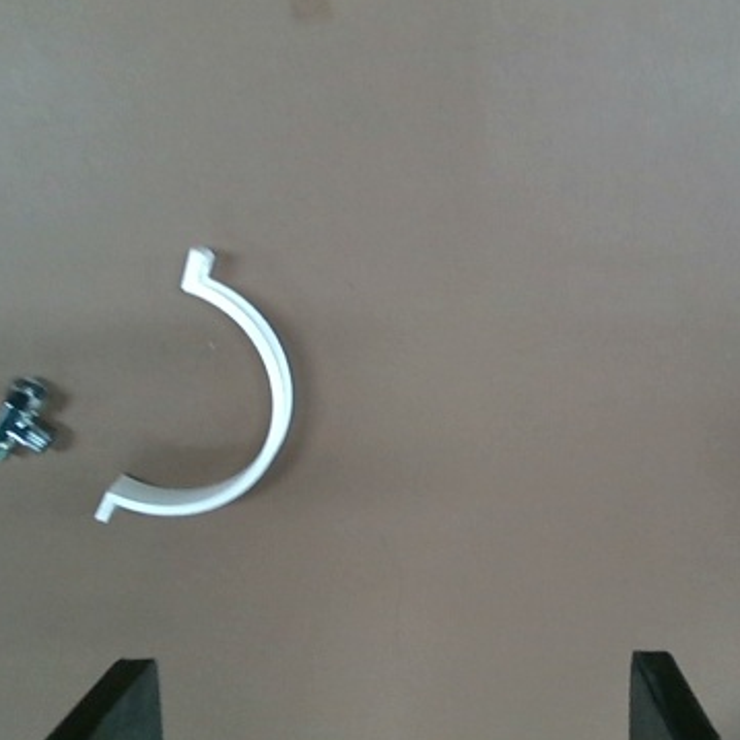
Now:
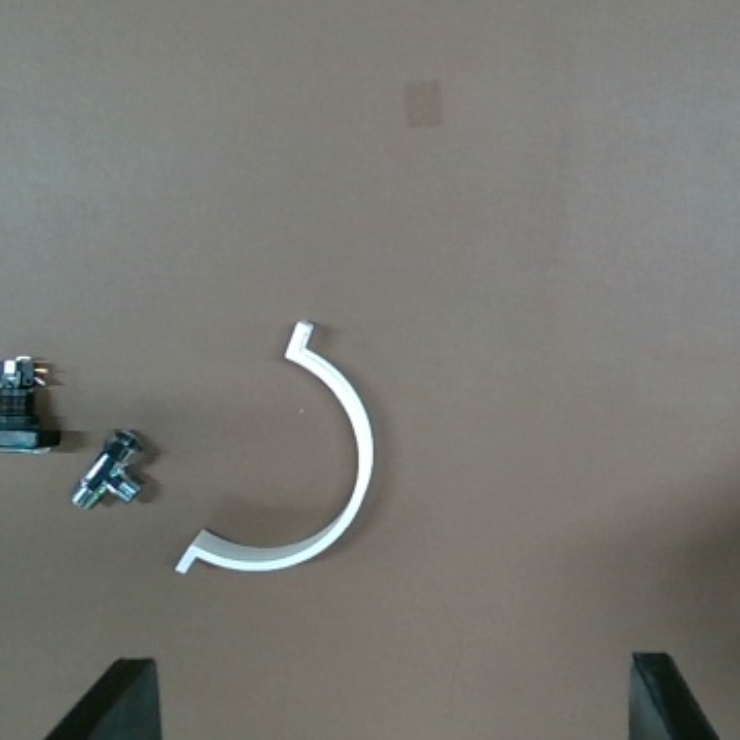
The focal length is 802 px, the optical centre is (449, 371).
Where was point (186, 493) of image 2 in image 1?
[98, 438]
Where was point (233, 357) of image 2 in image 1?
[132, 292]
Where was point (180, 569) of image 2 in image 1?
[101, 518]
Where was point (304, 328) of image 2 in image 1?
[201, 257]
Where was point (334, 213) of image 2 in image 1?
[222, 125]
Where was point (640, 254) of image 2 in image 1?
[562, 148]
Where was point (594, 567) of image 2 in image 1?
[535, 490]
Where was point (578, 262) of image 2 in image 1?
[494, 162]
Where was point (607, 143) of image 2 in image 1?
[517, 24]
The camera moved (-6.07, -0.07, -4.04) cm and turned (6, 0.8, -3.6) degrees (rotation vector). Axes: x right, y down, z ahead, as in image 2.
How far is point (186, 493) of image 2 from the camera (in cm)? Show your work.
In image 1: (98, 438)
Lens distortion: small
With the camera's turn undone = (98, 438) rotated by (-6, -0.8, 3.6) degrees = (74, 501)
Parallax in x = 74 - 186 = -112 px
Pixels from centre = 74 - 449 = -375 px
Depth = (focal length * move right - pixels from centre * move ahead) / parallax = (802 * (-6.07) - (-375) * (-4.04)) / (-112) = (-4868.14 - 1515) / (-112) = -6383.14 / (-112) = 57.0 cm
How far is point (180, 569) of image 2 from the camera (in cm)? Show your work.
In image 1: (101, 518)
Lens distortion: small
With the camera's turn undone = (101, 518) rotated by (-6, -0.8, 3.6) degrees = (68, 585)
Parallax in x = 68 - 180 = -112 px
Pixels from centre = 68 - 449 = -381 px
Depth = (focal length * move right - pixels from centre * move ahead) / parallax = (802 * (-6.07) - (-381) * (-4.04)) / (-112) = (-4868.14 - 1539.24) / (-112) = -6407.38 / (-112) = 57.2 cm
